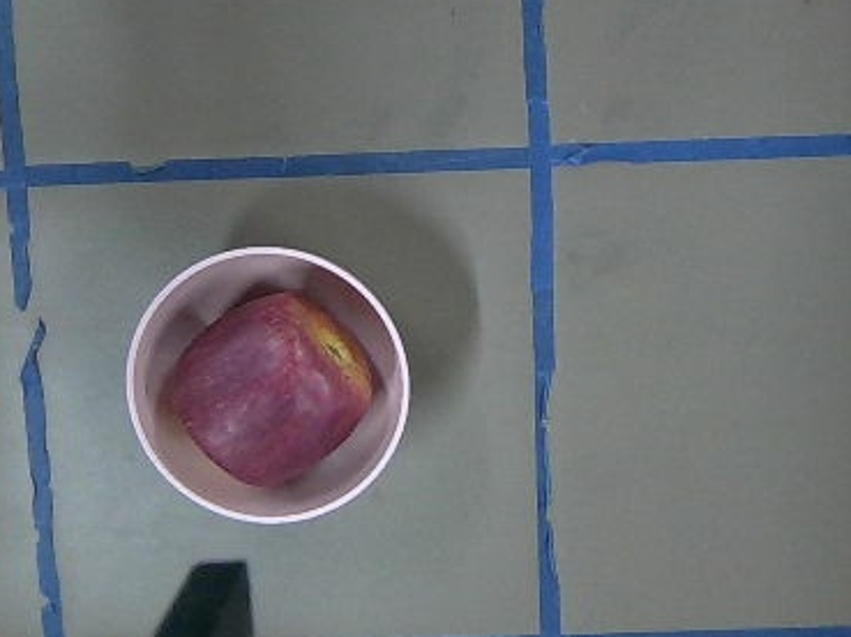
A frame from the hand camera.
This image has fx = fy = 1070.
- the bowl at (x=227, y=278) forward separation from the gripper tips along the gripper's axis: 0.322m
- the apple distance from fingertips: 0.315m
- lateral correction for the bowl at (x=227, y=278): left
